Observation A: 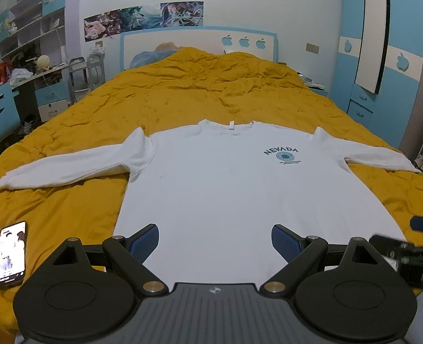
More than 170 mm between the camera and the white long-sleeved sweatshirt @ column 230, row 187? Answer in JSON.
{"answer": true}
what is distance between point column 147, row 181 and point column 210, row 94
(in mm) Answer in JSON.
{"answer_mm": 722}
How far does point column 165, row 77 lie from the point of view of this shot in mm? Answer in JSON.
{"answer_mm": 1276}
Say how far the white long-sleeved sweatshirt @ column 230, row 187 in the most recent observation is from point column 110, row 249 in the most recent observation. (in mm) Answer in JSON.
{"answer_mm": 319}
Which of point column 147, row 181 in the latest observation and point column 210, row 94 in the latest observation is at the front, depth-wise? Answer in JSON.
{"answer": "point column 147, row 181 in the latest observation"}
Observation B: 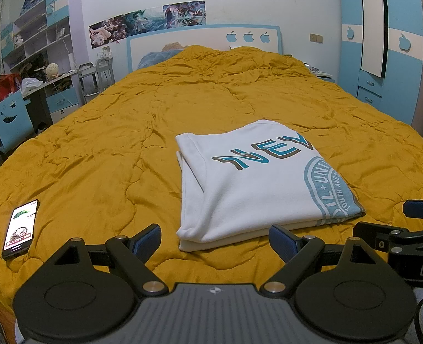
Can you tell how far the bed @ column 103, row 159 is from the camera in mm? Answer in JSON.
{"answer_mm": 416}
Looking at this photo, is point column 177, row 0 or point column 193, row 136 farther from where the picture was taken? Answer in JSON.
{"answer": "point column 177, row 0"}
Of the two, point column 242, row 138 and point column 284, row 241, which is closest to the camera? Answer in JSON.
{"answer": "point column 284, row 241"}
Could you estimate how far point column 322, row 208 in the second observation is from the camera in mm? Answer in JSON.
{"answer_mm": 216}
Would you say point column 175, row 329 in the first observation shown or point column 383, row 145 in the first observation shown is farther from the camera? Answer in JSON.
{"answer": "point column 383, row 145 in the first observation shown"}
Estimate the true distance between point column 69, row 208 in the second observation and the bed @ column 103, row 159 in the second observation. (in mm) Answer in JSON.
{"answer_mm": 168}
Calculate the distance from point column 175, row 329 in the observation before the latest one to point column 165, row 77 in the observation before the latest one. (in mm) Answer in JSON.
{"answer_mm": 1437}
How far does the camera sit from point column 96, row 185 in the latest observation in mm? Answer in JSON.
{"answer_mm": 324}
